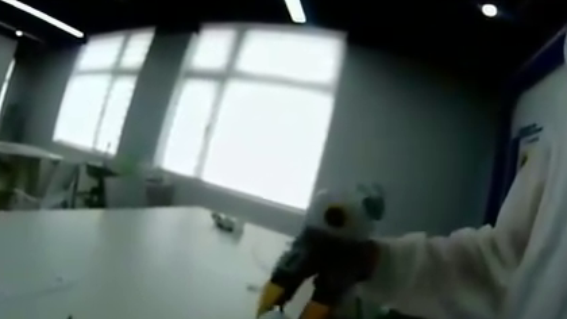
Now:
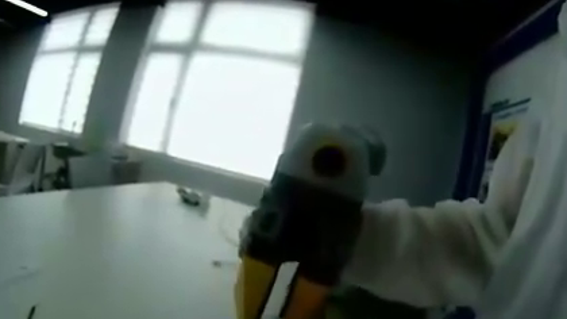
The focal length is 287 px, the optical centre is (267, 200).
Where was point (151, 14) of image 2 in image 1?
[186, 40]
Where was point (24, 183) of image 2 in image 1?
[58, 198]
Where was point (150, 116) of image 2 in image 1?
[185, 141]
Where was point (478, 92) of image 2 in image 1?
[507, 117]
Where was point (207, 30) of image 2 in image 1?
[241, 58]
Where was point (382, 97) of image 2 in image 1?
[413, 126]
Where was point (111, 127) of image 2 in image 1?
[146, 150]
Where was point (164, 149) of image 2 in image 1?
[198, 174]
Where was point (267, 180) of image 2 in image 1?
[302, 210]
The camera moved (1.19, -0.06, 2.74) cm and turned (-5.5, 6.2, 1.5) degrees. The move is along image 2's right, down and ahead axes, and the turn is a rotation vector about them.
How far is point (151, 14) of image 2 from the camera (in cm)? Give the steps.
Match in image 1: (186, 40)
Lens distortion: too large to triangulate
Depth by eye ≈ 243.2 cm
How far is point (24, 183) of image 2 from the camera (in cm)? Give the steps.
Match in image 1: (58, 198)
Lens distortion: too large to triangulate
Depth by eye ≈ 153.9 cm
